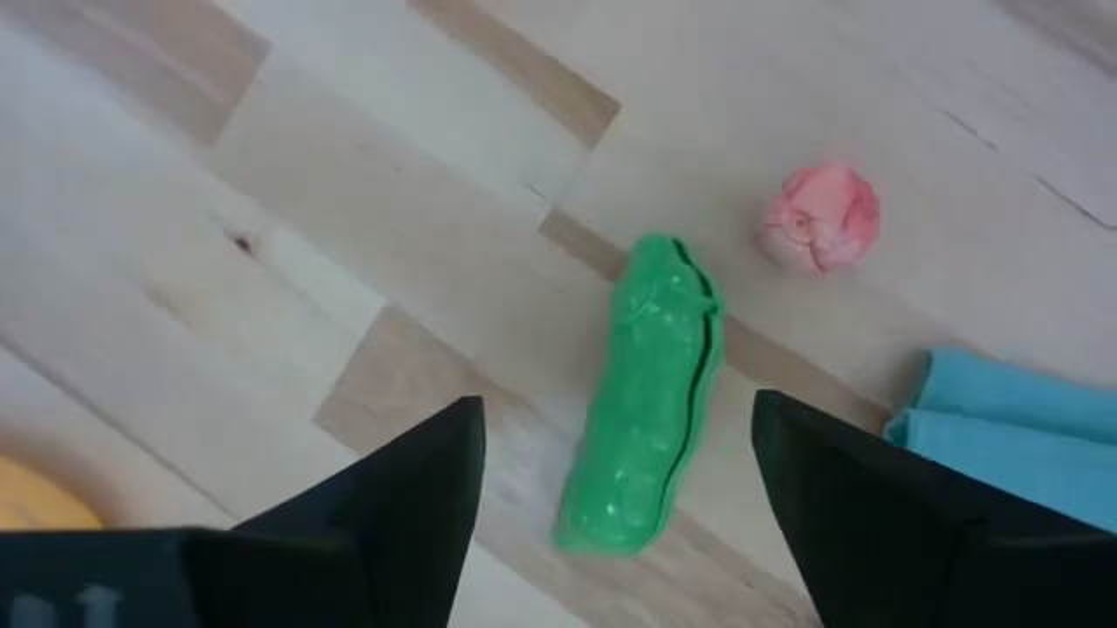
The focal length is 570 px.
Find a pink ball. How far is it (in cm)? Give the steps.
Position in the image: (819, 215)
Opposite edges: (786, 267), (859, 176)
Size in the image = sqrt((859 - 786)**2 + (267 - 176)**2) = 117 px
True size ~ 2.7 cm
Distance = focal length * true size / size in the image = 570 * 2.7 / 117 = 13.2 cm
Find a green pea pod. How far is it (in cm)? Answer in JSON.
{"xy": [643, 400], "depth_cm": 14.1}
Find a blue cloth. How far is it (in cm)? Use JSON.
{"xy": [1030, 436], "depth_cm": 14.1}
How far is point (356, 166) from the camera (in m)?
0.172
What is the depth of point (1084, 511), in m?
0.140
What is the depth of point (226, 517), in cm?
18.3
